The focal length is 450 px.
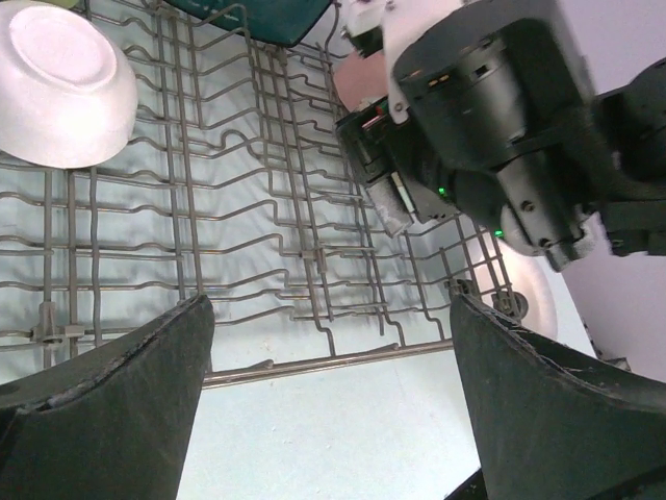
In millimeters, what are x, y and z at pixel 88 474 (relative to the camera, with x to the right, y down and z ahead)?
(-42, 38, 76)

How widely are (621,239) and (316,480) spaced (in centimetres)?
27.6

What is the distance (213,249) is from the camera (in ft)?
1.178

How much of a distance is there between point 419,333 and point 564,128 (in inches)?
12.35

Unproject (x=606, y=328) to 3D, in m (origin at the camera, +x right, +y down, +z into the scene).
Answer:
(0.472, 0.136, 0.765)

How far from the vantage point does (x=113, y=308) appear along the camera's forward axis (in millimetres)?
299

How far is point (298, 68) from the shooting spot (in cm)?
49.5

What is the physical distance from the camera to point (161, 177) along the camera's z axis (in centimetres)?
35.2

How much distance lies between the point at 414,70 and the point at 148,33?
30.5cm

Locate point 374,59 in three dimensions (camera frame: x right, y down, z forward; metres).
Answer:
(0.043, -0.201, 0.472)

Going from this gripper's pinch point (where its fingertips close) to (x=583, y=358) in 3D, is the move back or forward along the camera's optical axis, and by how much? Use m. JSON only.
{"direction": "back", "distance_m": 0.059}

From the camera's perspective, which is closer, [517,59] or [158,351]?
[158,351]

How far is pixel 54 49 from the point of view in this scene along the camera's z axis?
27.1 cm

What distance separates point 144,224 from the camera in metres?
0.331

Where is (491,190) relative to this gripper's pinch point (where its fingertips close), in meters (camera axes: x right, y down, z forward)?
(0.081, -0.048, 0.075)

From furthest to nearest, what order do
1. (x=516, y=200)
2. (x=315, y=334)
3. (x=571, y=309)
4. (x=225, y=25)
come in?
1. (x=571, y=309)
2. (x=225, y=25)
3. (x=315, y=334)
4. (x=516, y=200)

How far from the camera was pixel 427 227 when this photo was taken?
1.758 feet

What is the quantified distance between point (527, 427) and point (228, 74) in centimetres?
42.2

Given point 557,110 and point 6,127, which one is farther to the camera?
point 6,127

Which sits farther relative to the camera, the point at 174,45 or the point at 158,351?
the point at 174,45

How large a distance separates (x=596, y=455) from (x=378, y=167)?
0.264m

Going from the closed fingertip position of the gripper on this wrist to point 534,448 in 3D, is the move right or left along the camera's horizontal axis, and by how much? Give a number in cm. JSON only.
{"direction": "right", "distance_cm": 4.1}

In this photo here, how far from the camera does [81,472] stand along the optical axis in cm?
7.3

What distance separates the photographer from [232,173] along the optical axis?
1.295 ft

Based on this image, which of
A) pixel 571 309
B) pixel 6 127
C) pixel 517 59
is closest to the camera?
pixel 517 59

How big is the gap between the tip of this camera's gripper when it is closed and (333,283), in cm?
26.5

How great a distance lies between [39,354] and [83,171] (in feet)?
0.421
